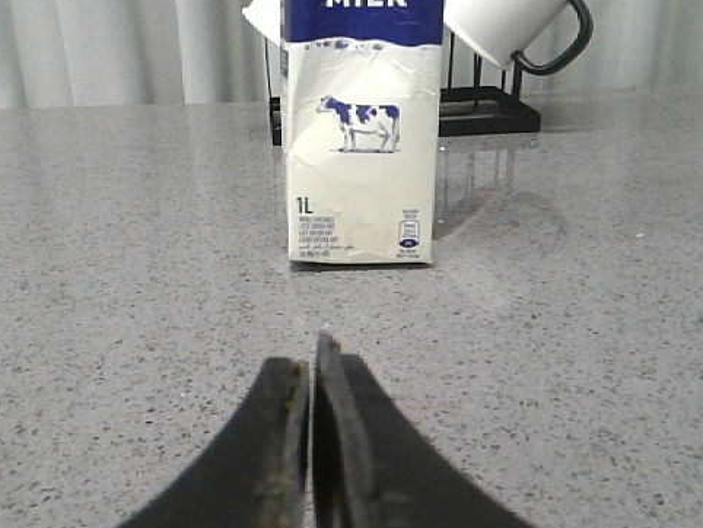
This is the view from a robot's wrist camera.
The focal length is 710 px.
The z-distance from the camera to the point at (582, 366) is 0.282 meters.
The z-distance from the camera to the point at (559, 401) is 0.262 meters.
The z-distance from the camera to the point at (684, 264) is 0.363 meters.
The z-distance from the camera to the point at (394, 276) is 0.357 meters.
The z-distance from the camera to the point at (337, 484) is 0.091 meters.
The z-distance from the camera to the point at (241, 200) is 0.465 meters.
